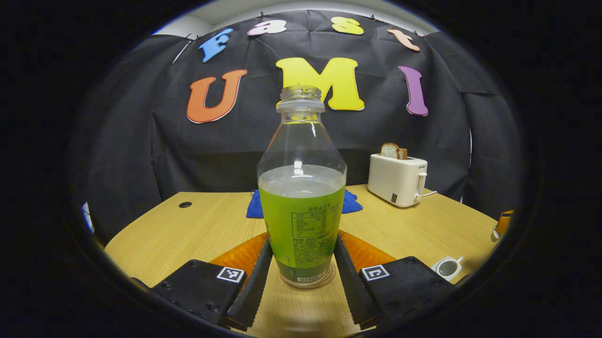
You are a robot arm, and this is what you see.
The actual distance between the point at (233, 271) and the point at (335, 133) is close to 527 mm.
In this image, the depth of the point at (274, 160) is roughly 88 mm.
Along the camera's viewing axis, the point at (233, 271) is 63 mm out.
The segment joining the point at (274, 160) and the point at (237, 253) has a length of 89 mm.
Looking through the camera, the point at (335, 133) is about 512 mm away.
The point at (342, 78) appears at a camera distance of 462 mm.
